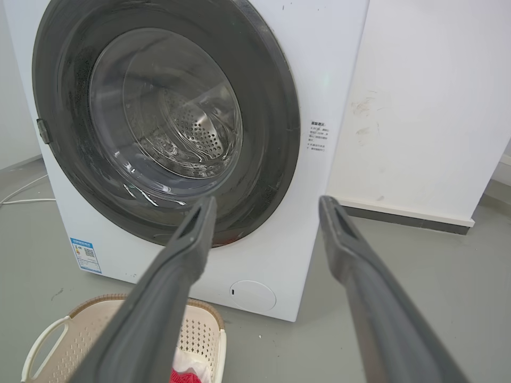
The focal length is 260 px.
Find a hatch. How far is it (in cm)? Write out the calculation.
Pixel: (253, 296)
Endpoints: (229, 289), (275, 303)
Apparent size = sqrt((275 - 229)**2 + (303 - 289)**2) = 48 px
Real size ~ 11.3 cm
Depth = focal length * real size / apparent size = 260 * 11.3 / 48 = 61.2 cm
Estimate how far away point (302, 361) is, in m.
0.59
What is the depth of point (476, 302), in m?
0.76
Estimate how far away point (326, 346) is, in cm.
62.6
